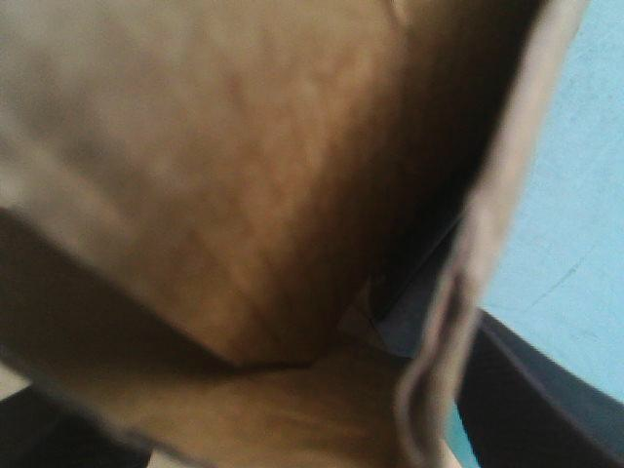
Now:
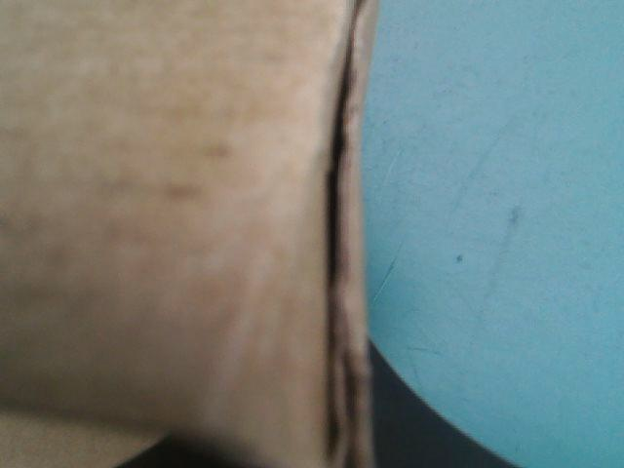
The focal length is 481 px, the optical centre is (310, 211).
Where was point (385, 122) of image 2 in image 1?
[599, 97]
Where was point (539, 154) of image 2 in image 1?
out of view
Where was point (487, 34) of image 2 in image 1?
out of view
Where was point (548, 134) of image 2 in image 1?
out of view
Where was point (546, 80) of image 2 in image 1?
out of view
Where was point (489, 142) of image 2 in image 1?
out of view
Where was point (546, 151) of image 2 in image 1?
out of view
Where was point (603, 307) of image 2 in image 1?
out of view
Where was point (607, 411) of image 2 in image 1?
out of view
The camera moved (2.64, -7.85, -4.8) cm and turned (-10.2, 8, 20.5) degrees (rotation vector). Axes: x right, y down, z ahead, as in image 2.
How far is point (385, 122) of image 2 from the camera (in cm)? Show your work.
In image 1: (599, 97)
Lens distortion: small
With the camera's turn undone = (599, 97) rotated by (10.2, -8, -20.5) degrees = (461, -72)
Parallax in y = -72 - 122 = -194 px
Pixels from centre = -72 - 211 = -283 px
Depth = (focal length * move down - pixels from centre * move ahead) / parallax = (481 * (-7.85) - (-283) * (-4.8)) / (-194) = (-3775.85 - 1358.4) / (-194) = -5134.25 / (-194) = 26.5 cm
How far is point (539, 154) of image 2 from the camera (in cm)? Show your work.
In image 1: out of view, so can't triangulate
Depth ~ 26.2 cm
